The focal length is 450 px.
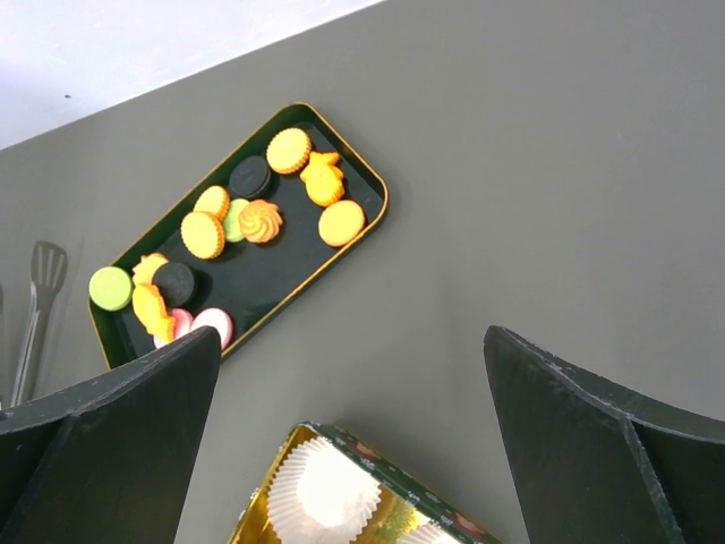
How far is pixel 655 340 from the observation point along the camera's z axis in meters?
0.284

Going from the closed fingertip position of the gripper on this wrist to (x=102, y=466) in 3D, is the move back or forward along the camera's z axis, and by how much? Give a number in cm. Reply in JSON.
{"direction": "back", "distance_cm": 6.7}

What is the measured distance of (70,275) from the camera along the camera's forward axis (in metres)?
0.525

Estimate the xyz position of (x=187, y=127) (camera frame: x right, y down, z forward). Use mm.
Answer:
(-212, -179, 534)

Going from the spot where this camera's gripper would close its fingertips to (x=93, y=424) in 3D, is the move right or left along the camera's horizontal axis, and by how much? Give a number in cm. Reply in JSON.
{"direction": "left", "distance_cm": 4.5}

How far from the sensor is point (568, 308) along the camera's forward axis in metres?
0.310

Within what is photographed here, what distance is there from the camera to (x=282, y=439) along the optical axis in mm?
358

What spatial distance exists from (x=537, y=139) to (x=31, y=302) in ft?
1.948

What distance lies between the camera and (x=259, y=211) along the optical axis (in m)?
0.420

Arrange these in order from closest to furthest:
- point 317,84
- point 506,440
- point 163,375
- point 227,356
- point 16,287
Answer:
1. point 163,375
2. point 506,440
3. point 227,356
4. point 317,84
5. point 16,287

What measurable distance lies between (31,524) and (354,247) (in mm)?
328

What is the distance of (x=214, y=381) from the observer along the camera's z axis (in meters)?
0.144

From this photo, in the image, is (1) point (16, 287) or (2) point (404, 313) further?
(1) point (16, 287)

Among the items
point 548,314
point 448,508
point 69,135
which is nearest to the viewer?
point 448,508

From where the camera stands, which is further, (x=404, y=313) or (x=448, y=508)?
(x=404, y=313)

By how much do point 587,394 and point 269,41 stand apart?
0.557 meters

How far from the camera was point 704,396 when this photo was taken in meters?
0.266

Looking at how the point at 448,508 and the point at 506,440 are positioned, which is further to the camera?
the point at 448,508

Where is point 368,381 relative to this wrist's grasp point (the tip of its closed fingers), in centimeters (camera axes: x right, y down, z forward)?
(0.9, 6.2, 19.8)

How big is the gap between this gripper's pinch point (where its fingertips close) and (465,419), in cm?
19.7

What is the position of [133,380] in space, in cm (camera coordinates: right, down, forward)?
(-5.0, 2.3, 9.5)

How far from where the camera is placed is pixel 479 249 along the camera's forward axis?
34.8 cm

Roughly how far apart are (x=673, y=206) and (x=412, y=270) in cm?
19.0

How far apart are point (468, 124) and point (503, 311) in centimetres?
17.2

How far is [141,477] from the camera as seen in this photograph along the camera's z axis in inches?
3.77

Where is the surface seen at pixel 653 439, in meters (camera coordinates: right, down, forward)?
(0.043, 0.024, 0.064)

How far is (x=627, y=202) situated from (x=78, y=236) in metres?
0.588
